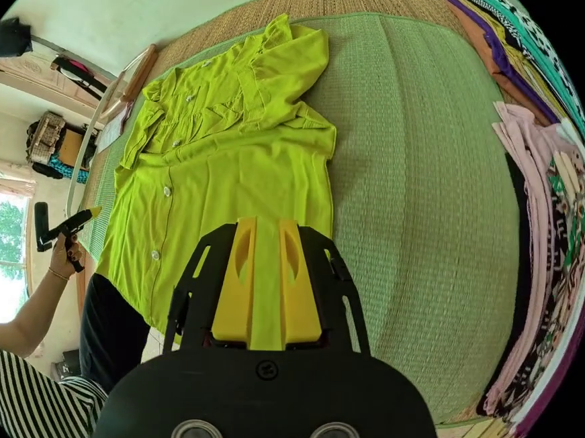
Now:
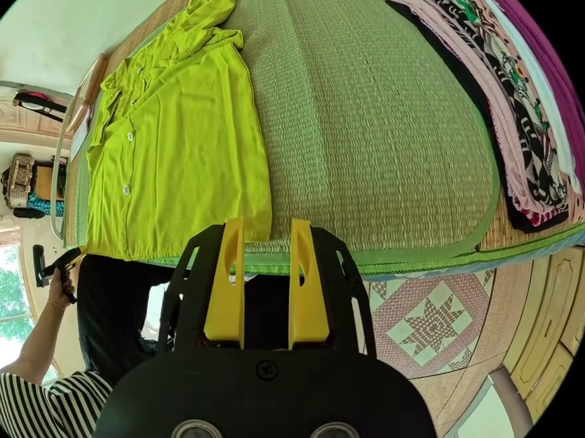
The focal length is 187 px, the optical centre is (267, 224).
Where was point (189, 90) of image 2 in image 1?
[249, 184]
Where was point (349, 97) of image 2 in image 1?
[421, 300]
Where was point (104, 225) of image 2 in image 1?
[124, 264]
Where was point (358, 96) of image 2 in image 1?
[429, 300]
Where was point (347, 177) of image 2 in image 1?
hidden
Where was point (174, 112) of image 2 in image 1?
[226, 205]
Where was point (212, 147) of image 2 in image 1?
[266, 288]
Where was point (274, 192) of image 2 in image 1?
hidden
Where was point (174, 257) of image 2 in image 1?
hidden
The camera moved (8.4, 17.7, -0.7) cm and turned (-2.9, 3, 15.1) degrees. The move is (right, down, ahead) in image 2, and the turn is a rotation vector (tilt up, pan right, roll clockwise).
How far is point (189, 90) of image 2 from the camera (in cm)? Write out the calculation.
Same point in image 1: (249, 184)
Lens distortion: too large to triangulate
Depth by eye ≈ 26.4 cm
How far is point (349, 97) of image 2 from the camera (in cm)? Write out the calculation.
Same point in image 1: (421, 300)
Lens distortion: too large to triangulate
Depth by eye ≈ 17.6 cm
